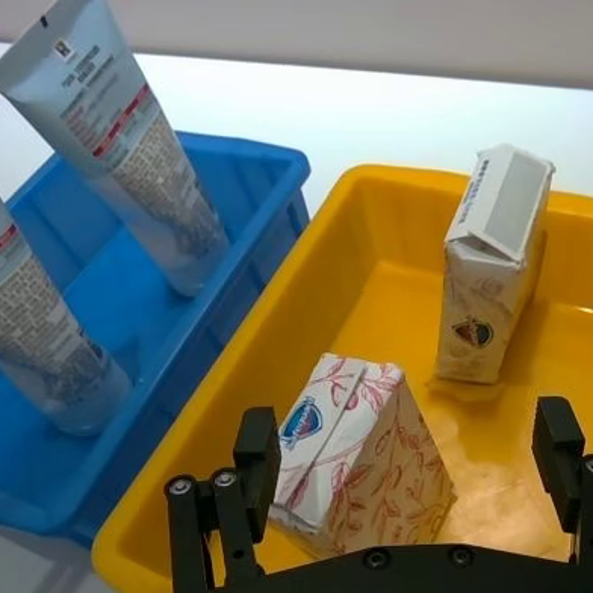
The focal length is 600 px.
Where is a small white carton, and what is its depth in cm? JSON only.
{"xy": [496, 235], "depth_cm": 23.5}
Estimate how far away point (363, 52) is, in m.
0.516
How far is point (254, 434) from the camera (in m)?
0.167
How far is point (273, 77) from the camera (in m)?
0.542
